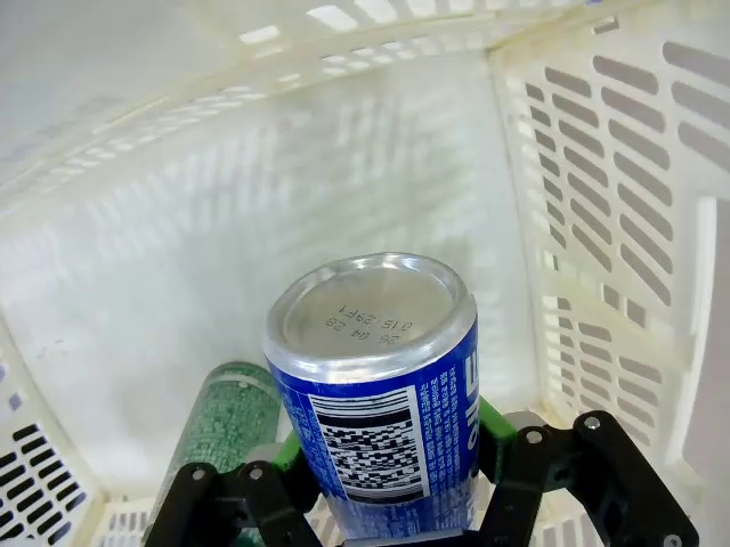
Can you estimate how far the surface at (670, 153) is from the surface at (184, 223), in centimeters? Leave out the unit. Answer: 22.1
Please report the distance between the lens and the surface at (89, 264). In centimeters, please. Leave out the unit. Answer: 21.1
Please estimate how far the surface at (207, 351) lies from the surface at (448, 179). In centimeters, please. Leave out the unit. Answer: 17.1
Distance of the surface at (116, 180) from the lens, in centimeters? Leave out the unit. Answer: 19.8
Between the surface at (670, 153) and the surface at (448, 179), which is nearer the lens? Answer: surface at (670, 153)
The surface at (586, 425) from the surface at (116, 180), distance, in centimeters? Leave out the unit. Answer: 24.3
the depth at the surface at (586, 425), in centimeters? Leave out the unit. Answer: 9.9
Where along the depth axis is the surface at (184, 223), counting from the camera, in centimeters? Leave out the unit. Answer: 21.0
